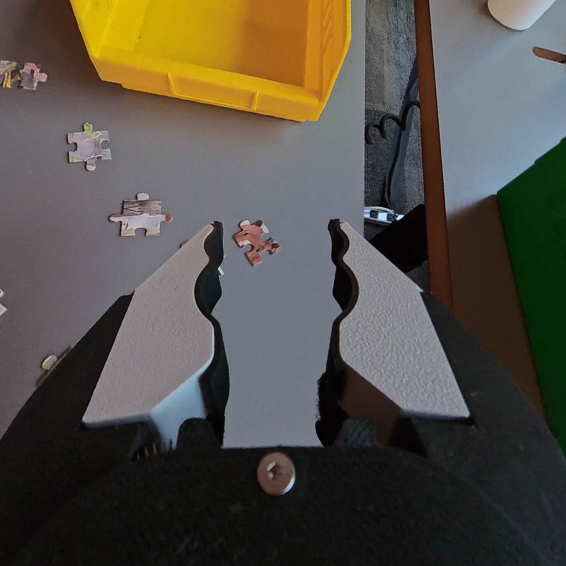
the spot at pixel (345,415) range from camera ... 0.267 m
depth diff the spot at pixel (89,73) - the spot at pixel (123,53) ... 0.045 m
range to the spot at pixel (82,343) ... 0.079 m
distance camera to the spot at pixel (256,38) ... 0.340 m
the spot at pixel (145,345) camera distance ... 0.079 m
camera-to-spot at pixel (88,392) distance ... 0.069 m
